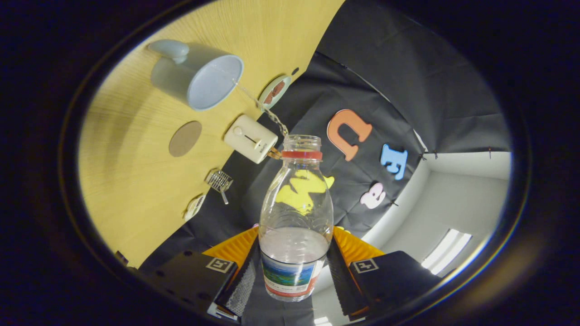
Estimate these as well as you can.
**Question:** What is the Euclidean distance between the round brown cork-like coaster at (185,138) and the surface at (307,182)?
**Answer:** 13.0 inches.

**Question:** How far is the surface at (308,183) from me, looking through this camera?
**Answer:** 3.9 inches.

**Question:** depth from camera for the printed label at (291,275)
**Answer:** 3.5 inches.

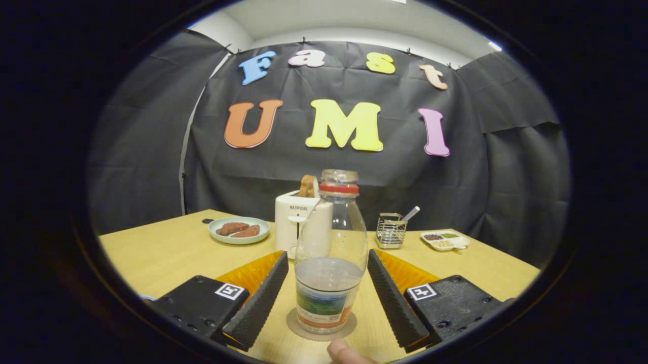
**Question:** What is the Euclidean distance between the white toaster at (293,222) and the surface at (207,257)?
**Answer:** 9.2 inches.

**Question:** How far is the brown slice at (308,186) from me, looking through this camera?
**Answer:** 16.0 inches.

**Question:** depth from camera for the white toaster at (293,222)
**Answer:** 13.4 inches.

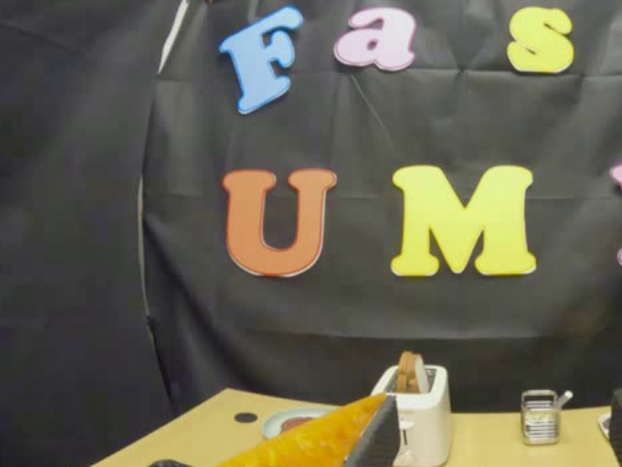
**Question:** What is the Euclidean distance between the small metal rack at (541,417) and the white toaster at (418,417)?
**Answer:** 9.7 inches.

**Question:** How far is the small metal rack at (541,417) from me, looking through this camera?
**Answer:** 26.0 inches.

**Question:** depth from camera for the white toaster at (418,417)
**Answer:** 25.5 inches.

